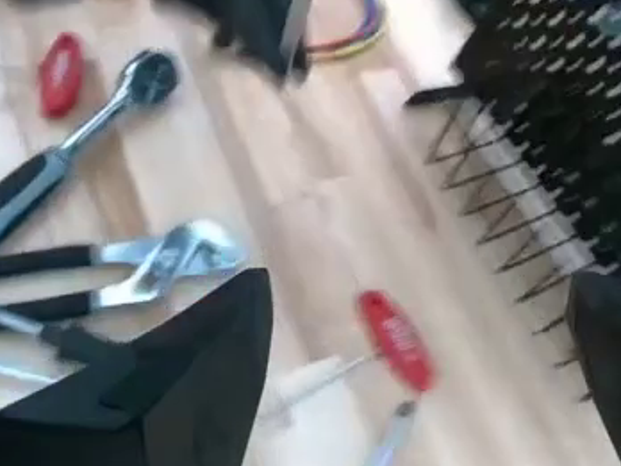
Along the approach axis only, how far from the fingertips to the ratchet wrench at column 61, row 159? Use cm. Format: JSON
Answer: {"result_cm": 25.1}
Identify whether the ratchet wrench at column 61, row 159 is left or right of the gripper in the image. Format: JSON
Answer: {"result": "left"}
